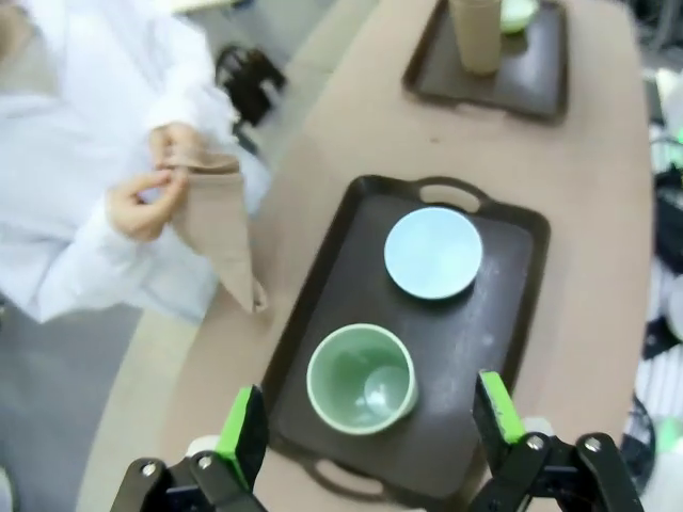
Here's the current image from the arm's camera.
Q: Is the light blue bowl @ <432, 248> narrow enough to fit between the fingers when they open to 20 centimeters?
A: Yes
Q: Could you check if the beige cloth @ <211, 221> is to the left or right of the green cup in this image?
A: Left
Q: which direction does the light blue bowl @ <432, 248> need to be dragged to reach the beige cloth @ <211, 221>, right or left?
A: Left
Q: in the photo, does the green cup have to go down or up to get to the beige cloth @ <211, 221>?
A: Up
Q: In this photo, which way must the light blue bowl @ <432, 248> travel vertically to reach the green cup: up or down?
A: Down
